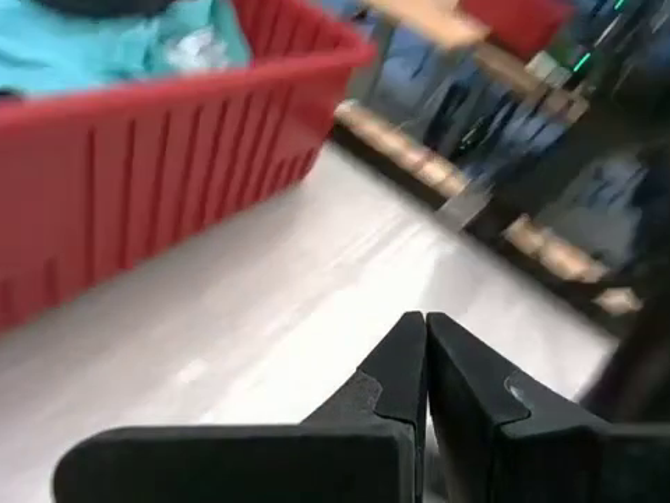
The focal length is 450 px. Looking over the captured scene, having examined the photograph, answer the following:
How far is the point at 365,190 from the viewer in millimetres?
750

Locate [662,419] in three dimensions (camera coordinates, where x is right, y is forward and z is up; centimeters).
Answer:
(15.2, 19.3, -7.8)

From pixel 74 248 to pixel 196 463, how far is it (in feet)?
1.243

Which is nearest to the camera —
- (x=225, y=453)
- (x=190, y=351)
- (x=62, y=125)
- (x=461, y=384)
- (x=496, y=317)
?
(x=225, y=453)

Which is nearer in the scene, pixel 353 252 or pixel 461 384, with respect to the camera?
pixel 461 384

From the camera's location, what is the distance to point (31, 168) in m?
0.284

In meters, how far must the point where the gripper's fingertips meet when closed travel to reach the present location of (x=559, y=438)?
0.068

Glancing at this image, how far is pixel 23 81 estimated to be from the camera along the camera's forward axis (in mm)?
503

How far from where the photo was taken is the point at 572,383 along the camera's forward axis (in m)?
0.565

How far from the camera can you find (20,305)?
14.30 inches

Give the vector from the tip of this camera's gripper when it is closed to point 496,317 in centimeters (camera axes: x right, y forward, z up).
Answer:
(20.6, 50.9, -7.3)

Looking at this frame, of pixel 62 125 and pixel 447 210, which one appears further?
pixel 447 210

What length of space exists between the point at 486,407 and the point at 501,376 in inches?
0.41

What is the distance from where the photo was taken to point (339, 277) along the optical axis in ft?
1.893

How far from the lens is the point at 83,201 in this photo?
0.338 meters

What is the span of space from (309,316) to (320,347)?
0.140 ft

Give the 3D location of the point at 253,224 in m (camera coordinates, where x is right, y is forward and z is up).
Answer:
(-0.103, 0.600, 0.035)

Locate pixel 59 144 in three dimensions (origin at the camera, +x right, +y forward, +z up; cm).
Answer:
(-16.4, 28.8, 6.4)

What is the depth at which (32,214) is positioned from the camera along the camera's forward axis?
12.17 inches

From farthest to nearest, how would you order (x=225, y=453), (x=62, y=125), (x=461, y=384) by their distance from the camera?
(x=62, y=125) → (x=461, y=384) → (x=225, y=453)

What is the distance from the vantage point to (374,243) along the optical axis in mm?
652

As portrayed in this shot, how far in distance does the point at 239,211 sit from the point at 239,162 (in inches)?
4.18

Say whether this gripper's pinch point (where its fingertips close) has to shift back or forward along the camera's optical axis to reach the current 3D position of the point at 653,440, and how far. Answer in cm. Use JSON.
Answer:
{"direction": "back", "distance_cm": 7.5}

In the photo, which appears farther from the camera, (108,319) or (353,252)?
(353,252)

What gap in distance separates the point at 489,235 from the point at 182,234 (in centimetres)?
48.6

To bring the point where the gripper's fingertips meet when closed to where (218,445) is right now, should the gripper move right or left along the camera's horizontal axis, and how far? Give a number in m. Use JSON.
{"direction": "left", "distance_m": 0.031}

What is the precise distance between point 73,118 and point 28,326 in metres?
0.220
